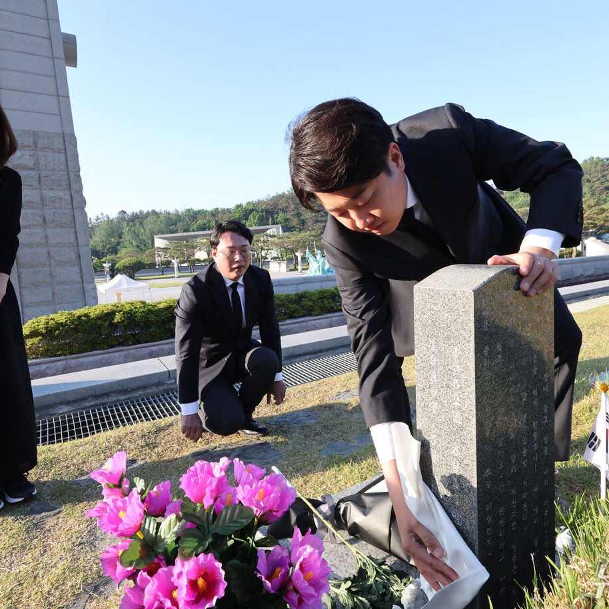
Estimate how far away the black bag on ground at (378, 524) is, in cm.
181.9
